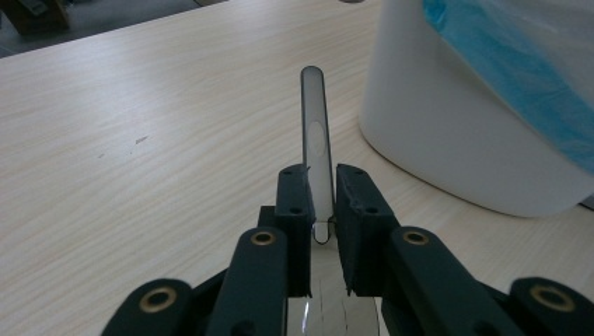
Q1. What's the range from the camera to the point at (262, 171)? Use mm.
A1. 240

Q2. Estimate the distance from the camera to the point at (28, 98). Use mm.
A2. 278

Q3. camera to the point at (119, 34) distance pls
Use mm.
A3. 357

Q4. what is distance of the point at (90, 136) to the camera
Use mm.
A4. 254

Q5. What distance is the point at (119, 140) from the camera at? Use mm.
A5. 253

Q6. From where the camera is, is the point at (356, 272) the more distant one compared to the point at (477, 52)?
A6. Nope

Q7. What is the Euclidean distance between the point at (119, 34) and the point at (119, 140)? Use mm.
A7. 182

